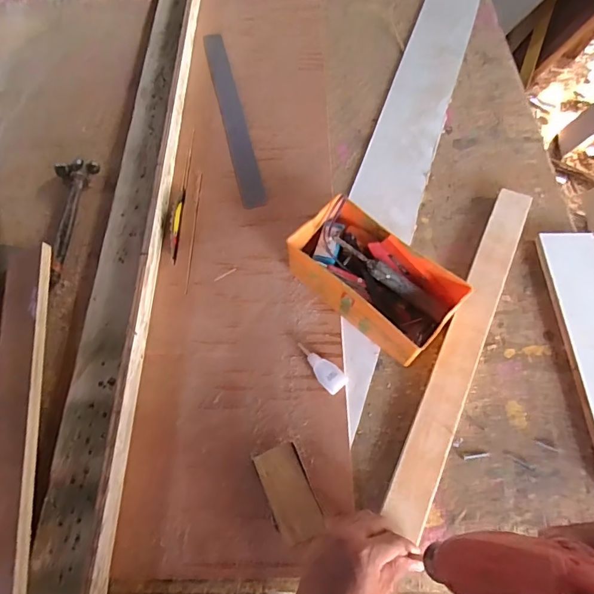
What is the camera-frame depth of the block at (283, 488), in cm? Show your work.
Edge pixels: (270, 448), (308, 541)
Real size across the line of sight ≈ 12.2 cm
Apparent size = √((308 − 270)² + (541 − 448)²) = 100 px
Focal length ≈ 460 px
Distance from the camera = focal length × real size / apparent size = 460 × 12.2 / 100 = 56.1 cm
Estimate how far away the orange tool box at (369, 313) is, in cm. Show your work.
Edge pixels: (302, 224), (440, 331)
Real size across the line of sight ≈ 25.4 cm
Apparent size = √((440 − 302)² + (331 − 224)²) = 175 px
Distance from the camera = focal length × real size / apparent size = 460 × 25.4 / 175 = 66.8 cm
